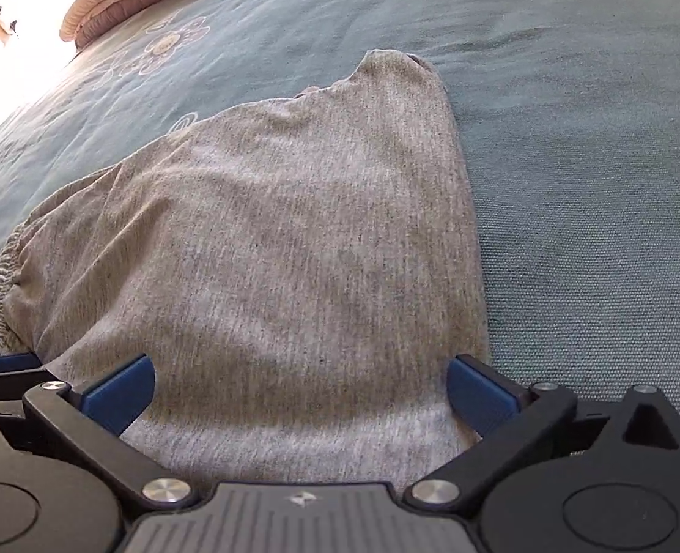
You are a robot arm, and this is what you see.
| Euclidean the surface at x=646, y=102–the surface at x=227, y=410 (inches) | 10 |
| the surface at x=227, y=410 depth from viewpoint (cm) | 15 |
